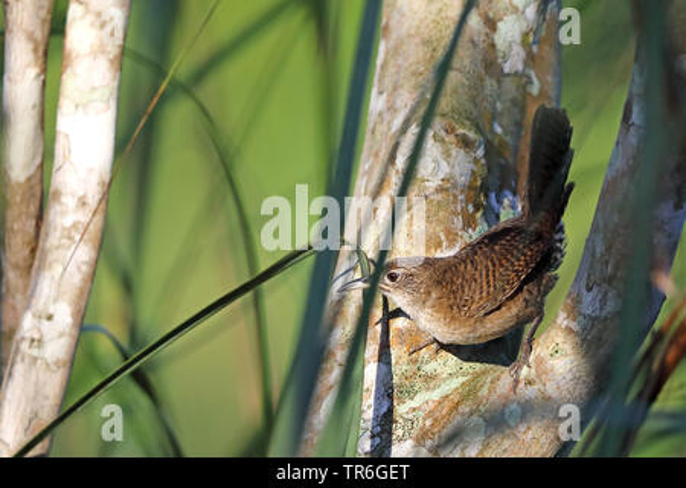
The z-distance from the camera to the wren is 0.52 m.
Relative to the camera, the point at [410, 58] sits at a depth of 0.48 m.
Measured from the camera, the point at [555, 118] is 0.52 m away.
